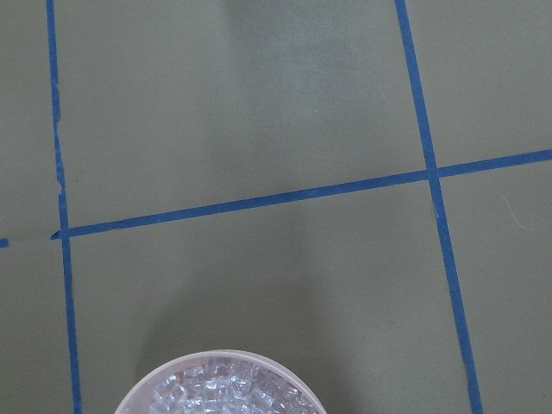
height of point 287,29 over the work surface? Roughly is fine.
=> Its height is 0.00 m.
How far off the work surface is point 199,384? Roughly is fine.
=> It's 0.05 m up.
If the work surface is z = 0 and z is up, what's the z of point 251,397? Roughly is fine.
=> It's 0.05 m up.
